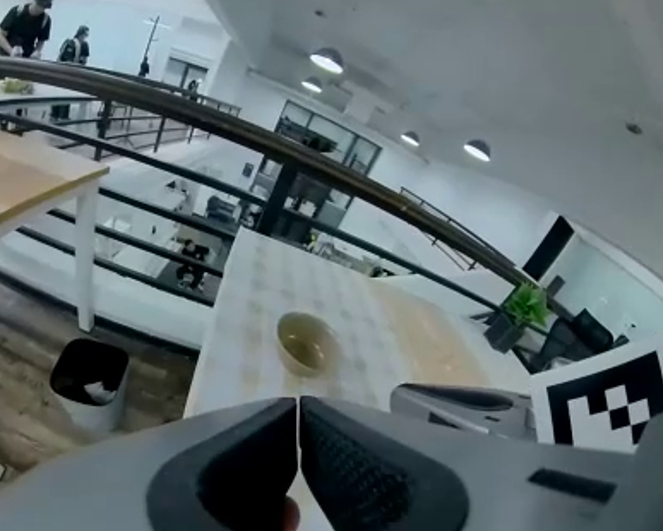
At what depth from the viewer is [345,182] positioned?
2.934 ft

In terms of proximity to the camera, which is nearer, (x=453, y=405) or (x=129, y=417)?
(x=453, y=405)

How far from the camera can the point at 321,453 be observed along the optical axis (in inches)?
3.42

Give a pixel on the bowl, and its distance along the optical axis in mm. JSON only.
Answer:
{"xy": [305, 345], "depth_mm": 426}

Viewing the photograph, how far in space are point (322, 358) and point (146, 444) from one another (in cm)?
38.0

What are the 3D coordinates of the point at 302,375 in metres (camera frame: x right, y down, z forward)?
(-0.041, 0.166, 0.368)

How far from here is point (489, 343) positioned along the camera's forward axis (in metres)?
0.948

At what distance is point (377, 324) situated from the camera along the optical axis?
0.631 meters

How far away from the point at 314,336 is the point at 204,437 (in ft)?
1.221

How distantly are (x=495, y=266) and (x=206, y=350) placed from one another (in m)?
1.347

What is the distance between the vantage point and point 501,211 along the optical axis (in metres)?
4.919

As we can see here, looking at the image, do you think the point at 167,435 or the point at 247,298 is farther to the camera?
the point at 247,298

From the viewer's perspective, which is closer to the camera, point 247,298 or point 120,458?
point 120,458

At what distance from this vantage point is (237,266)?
0.532 metres

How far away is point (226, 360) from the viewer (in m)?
0.331

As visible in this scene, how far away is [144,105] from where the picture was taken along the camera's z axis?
63.2cm

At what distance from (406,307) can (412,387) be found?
2.112 feet

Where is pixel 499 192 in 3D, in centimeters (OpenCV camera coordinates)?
(354.8, -152.3, 498.9)
